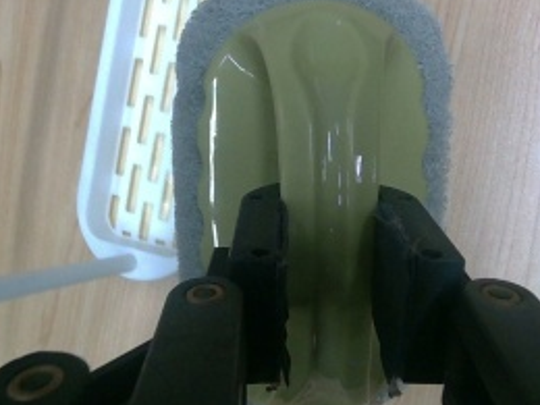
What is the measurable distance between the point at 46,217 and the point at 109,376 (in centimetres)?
20.0

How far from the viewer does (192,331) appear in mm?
64

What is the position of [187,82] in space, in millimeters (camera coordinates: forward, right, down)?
(125, -22, -33)

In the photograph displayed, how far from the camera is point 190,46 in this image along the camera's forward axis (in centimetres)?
12.2

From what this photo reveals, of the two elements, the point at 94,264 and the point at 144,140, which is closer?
the point at 94,264

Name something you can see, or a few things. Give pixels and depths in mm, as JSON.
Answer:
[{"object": "grey abrasive pad underneath", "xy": [437, 109], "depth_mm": 123}]

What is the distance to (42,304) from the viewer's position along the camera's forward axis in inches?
9.56

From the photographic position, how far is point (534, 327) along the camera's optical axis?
0.062 m

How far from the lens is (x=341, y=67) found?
96 mm

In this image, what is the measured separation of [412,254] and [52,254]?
215 mm

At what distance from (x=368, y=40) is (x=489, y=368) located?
7.0 cm

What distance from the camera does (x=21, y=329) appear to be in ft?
0.813

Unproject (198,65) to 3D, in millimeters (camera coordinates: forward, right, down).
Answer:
(122, -19, -37)

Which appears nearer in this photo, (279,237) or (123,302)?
(279,237)

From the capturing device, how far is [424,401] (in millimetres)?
183

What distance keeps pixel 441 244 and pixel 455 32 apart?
0.428ft

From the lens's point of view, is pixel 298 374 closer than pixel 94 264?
Yes

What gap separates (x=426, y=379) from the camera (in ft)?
0.262
